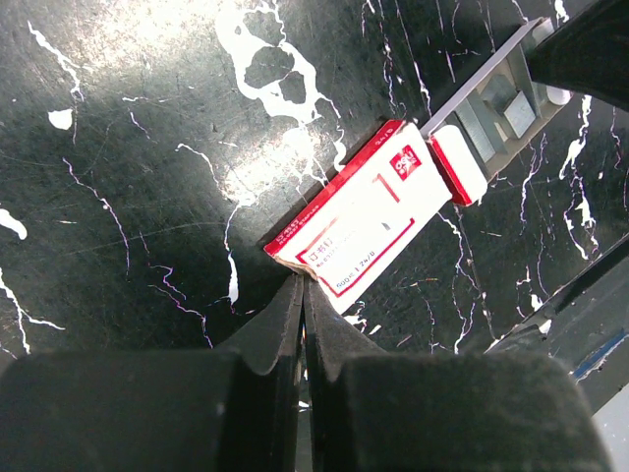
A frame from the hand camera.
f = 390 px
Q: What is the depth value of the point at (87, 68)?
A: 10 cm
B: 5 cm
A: A
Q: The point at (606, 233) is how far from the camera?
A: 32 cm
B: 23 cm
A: B
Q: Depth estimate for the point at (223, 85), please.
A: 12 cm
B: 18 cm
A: A
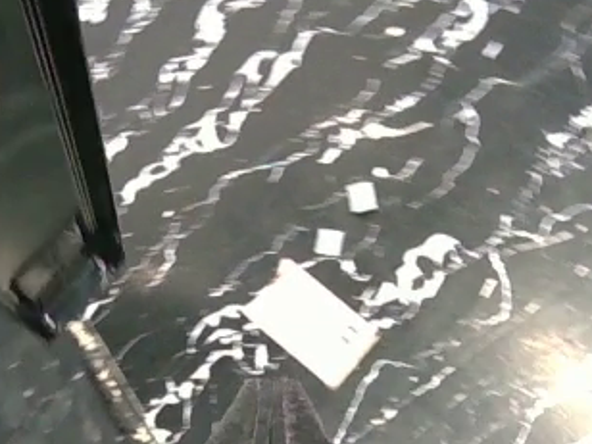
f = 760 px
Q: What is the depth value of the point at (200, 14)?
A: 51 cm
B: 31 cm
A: A
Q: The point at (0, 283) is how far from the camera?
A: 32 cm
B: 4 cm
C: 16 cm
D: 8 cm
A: C
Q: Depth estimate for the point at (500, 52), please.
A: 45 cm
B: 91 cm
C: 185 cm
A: A
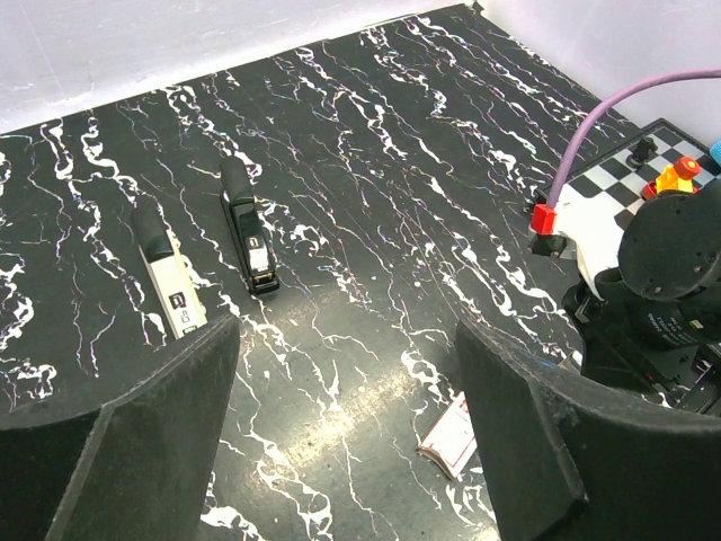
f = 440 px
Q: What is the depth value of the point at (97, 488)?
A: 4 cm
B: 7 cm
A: B
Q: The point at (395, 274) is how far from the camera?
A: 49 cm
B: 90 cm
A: A
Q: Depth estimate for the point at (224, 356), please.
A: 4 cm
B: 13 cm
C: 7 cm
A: B
